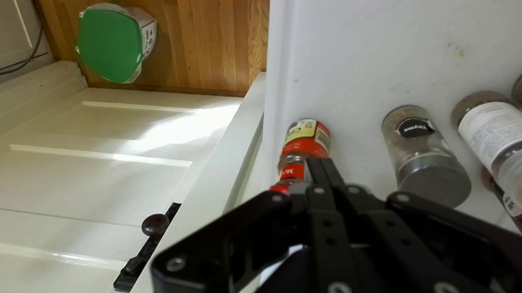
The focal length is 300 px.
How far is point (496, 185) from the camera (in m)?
0.273
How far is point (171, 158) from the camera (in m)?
0.943
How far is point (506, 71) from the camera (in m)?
0.242
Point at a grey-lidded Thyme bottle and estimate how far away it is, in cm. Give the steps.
Location: (430, 172)
Edges: (396, 176), (447, 143)
Apparent span = sqrt((447 - 396)^2 + (176 - 143)^2) = 61 px
True span: about 4.4 cm
Depth = focal length * true span / apparent span = 300 * 4.4 / 61 = 21.6 cm
